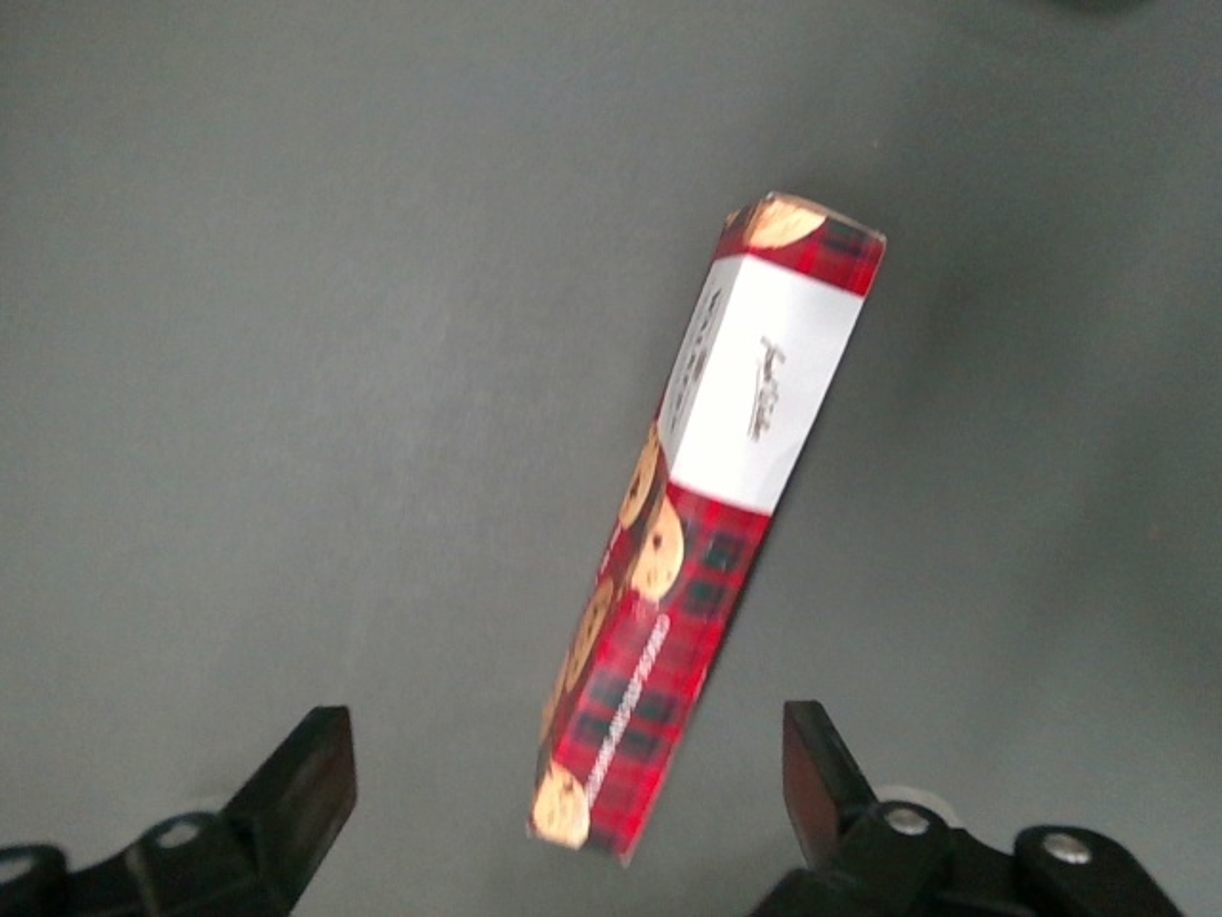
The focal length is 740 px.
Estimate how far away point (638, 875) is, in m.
0.37
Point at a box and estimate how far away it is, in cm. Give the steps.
Location: (699, 533)
Opposite edges: (553, 844), (818, 207)
Size in the image = √((818 - 553)² + (844 - 207)²) = 690 px
Physical size ≈ 23.1 cm
Distance = focal length · physical size / size in the image = 740 · 23.1 / 690 = 24.8 cm
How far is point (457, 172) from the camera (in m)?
0.30
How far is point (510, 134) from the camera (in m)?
0.30
